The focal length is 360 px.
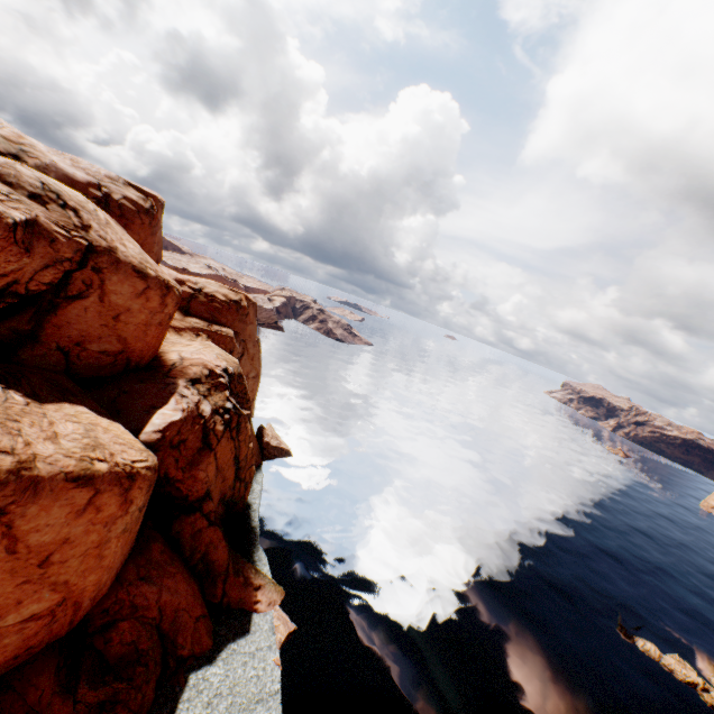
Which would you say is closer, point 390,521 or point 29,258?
point 29,258

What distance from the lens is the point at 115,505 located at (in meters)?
19.0

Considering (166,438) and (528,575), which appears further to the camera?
(528,575)

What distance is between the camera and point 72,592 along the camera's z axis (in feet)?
58.5

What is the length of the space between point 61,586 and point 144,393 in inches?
511

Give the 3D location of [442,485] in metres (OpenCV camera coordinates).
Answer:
(14.35, 21.58, 60.07)

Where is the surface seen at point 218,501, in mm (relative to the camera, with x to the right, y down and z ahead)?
(-12286, 12816, 31793)

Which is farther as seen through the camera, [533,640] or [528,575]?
[528,575]

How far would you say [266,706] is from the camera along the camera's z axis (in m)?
22.9

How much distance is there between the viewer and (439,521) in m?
49.7

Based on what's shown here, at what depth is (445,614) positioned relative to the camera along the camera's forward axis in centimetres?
3494

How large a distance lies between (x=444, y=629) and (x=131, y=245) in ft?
141

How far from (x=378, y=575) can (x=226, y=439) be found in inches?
838

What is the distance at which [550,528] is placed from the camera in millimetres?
58909

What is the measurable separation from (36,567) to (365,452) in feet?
160

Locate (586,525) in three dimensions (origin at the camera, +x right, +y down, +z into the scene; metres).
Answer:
(41.08, 30.33, 64.28)

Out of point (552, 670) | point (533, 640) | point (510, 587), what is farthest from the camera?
point (510, 587)

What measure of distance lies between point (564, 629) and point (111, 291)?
53.8 meters

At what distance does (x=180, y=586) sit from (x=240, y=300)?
122ft

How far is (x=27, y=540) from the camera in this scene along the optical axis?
15720mm

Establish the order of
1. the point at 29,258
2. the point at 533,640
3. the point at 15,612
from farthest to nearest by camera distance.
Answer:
the point at 533,640 → the point at 29,258 → the point at 15,612

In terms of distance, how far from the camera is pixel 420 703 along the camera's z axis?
2647cm

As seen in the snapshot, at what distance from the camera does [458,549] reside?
4525 cm
